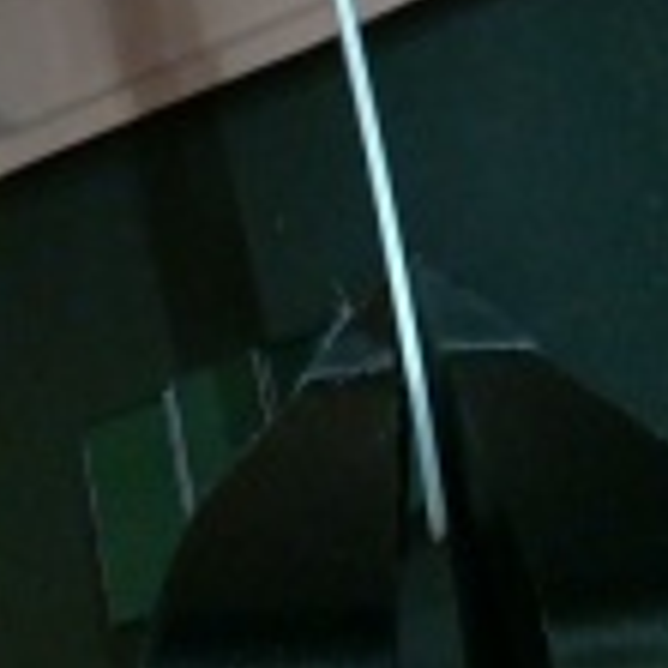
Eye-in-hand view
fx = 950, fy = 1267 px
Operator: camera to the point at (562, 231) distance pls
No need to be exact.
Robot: I'd say 21 centimetres.
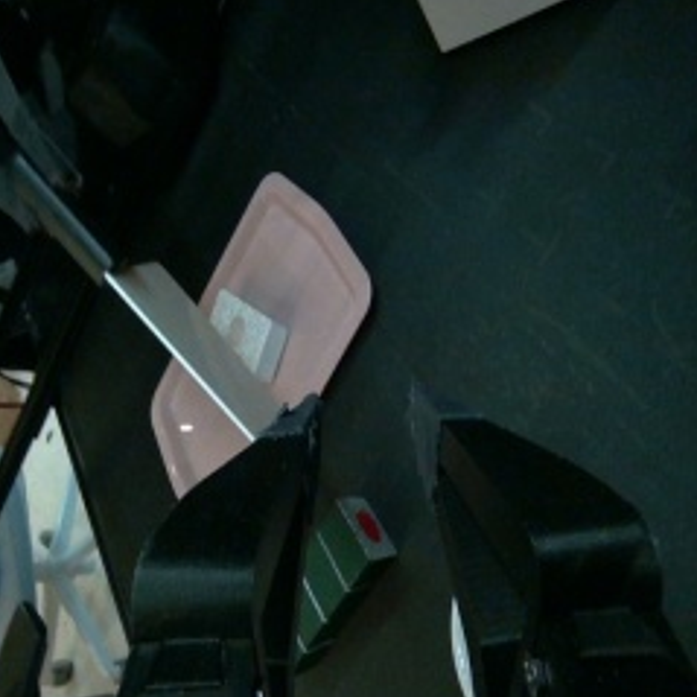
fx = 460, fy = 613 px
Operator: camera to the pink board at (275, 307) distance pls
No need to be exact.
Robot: I'd say 37 centimetres.
